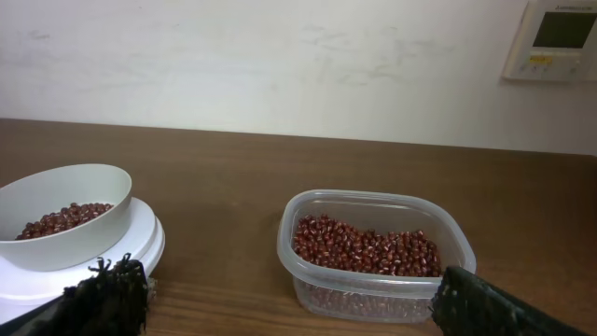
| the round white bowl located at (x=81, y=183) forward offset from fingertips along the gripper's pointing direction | 21.2 centimetres |
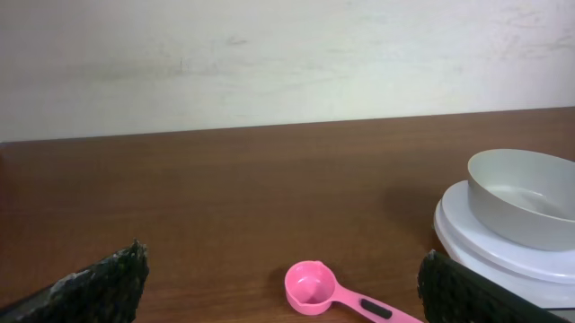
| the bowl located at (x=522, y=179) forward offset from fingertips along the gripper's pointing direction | 21.4 centimetres |
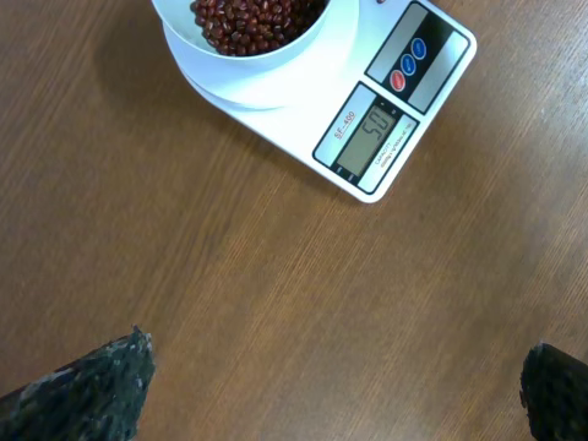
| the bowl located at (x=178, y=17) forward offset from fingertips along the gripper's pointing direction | 20.9 centimetres |
